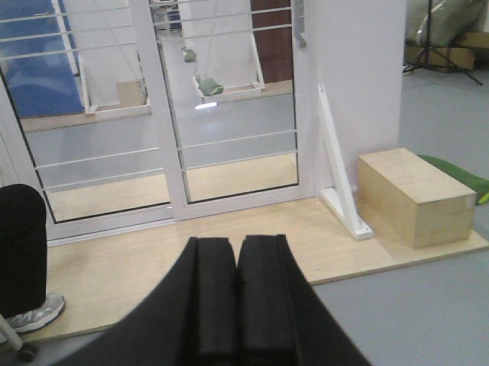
For someone standing across from the camera and looking straight back at it, is the white angled brace to the left or right of the light wooden platform?
left
Which direction, left or right as seen in the image, should the white angled brace be nudged to get it closer to the light wooden platform?
left
If you kept only the pixel columns with index above width / 2, would the wooden box at pixel (416, 195) still be visible?
yes
